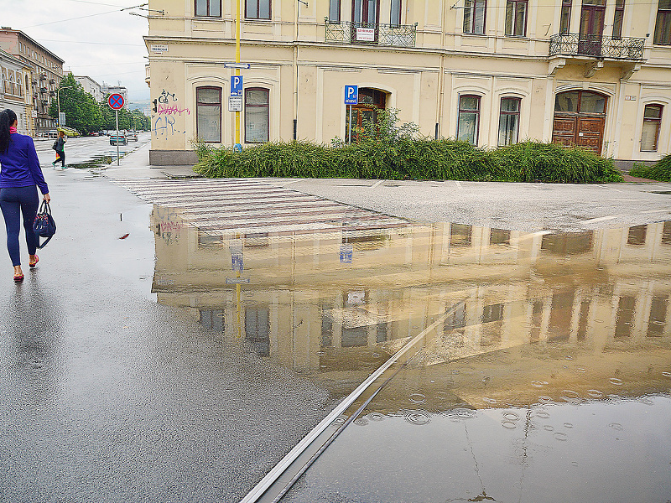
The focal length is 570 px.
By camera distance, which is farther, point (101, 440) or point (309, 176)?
point (309, 176)

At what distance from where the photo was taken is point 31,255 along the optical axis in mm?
7408

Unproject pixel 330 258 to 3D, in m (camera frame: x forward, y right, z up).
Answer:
(8.45, -0.08, -0.10)

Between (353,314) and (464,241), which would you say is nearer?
(353,314)

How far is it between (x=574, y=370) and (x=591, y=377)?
15 centimetres

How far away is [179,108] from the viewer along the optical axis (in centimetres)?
2633

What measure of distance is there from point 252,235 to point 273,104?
60.4 feet

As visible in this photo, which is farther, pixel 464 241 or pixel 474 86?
pixel 474 86

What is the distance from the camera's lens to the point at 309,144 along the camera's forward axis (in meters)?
21.9

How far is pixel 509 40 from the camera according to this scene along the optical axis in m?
28.6

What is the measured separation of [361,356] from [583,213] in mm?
11002

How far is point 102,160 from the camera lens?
104 ft

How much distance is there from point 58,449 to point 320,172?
60.9 feet

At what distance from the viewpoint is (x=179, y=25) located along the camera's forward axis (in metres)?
25.6

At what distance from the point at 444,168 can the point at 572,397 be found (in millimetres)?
18289

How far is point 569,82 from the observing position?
2948cm

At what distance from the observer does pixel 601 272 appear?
7988mm

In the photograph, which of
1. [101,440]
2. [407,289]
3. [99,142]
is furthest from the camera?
[99,142]

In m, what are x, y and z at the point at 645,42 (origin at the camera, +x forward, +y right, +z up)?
(29.36, 15.69, 10.60)

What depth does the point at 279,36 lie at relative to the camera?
86.9ft

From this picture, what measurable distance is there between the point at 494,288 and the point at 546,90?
25.5 m

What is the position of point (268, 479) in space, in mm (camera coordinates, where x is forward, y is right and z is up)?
(2987, -348, -1186)

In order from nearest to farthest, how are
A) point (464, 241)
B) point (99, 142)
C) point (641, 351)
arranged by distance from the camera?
point (641, 351), point (464, 241), point (99, 142)
